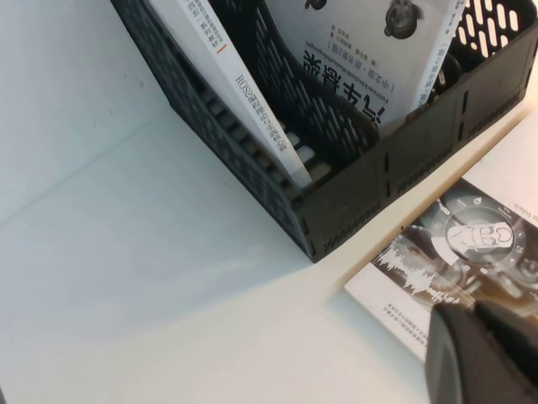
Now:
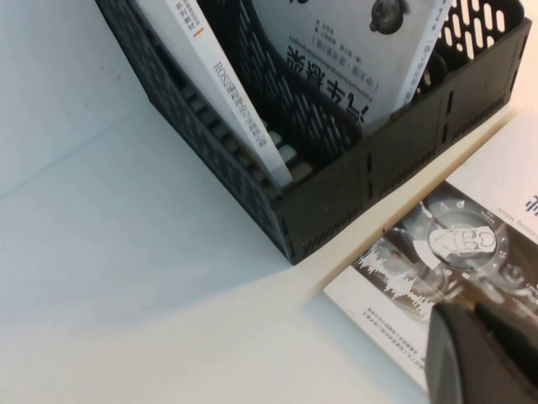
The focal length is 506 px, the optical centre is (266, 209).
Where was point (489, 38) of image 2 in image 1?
[503, 37]
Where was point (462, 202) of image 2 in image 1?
[479, 198]
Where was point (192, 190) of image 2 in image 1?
[214, 192]
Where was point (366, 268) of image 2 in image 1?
[386, 264]
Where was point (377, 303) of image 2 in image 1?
[397, 299]
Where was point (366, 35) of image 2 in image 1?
[380, 40]
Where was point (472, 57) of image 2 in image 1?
[486, 55]
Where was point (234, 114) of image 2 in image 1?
[254, 122]
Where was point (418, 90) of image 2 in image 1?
[433, 90]
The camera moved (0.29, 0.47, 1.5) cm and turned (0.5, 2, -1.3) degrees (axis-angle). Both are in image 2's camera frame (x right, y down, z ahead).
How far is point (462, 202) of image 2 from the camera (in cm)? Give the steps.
In image 1: (479, 198)
Lens distortion: small
Corrected for the turn = (479, 198) rotated by (-0.5, -2, 1.3) degrees = (459, 207)
Disparity in y = 207 - 202 = 5 px, too small to triangulate
Estimated depth ≈ 39.4 cm
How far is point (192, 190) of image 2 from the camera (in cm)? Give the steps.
In image 1: (214, 192)
Lens distortion: small
Corrected for the turn = (214, 192) rotated by (-0.5, -2, 1.3) degrees = (196, 195)
Disparity in y = 195 - 190 = 5 px, too small to triangulate
Estimated depth ≈ 50.7 cm
